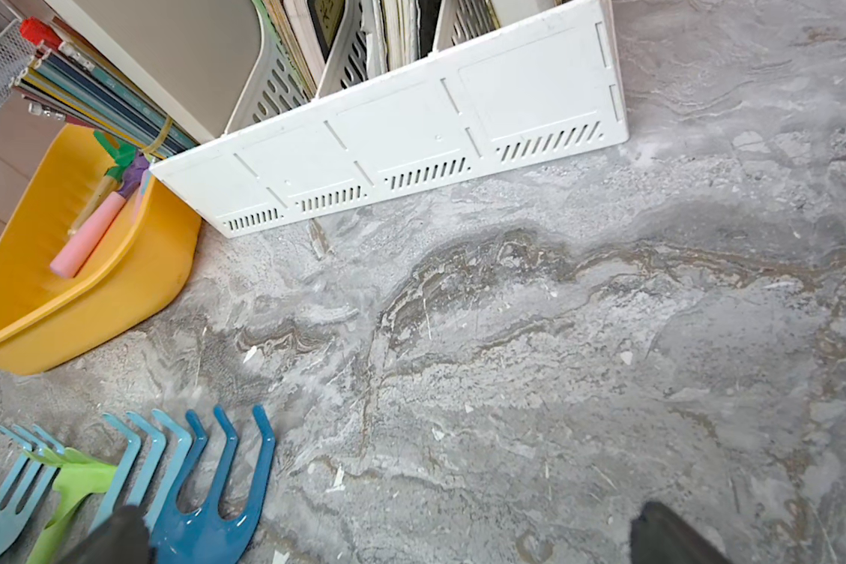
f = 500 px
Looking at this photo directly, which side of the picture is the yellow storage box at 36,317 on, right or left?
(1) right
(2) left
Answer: (2) left
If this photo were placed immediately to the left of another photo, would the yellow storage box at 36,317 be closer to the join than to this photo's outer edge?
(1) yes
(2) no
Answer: (2) no
